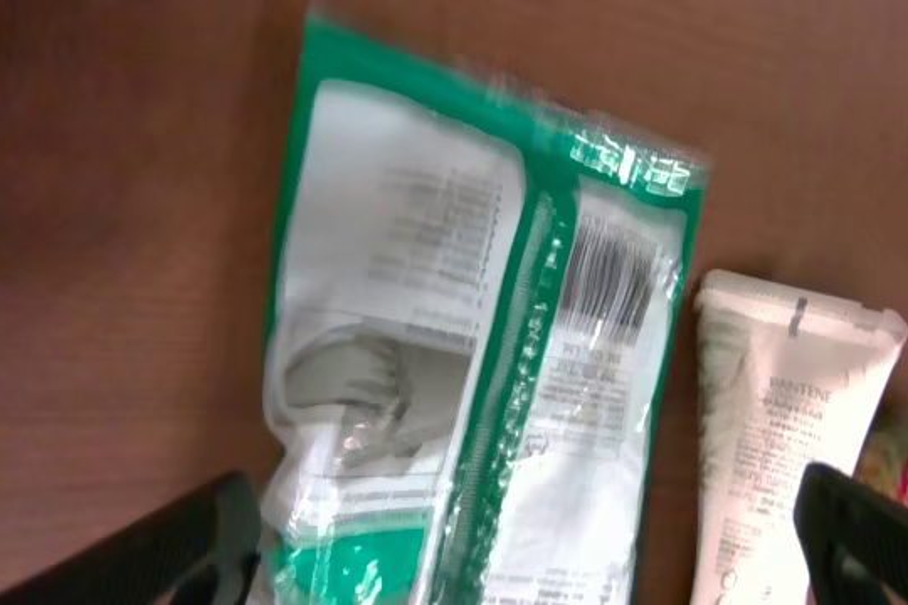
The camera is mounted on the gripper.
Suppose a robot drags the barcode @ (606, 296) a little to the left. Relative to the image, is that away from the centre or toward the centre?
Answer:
Toward the centre.
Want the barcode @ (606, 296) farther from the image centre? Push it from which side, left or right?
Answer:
Left.
